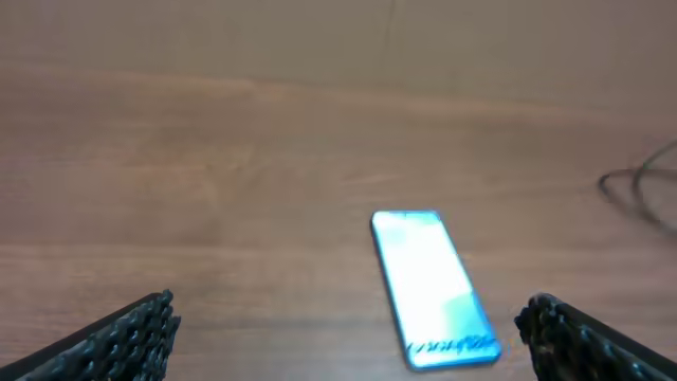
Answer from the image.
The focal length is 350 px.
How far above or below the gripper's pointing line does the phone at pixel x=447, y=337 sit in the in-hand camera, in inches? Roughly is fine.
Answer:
Down by 6 inches
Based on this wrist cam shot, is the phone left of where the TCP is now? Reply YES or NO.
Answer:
NO
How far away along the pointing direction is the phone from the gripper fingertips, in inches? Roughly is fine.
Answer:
~5 inches
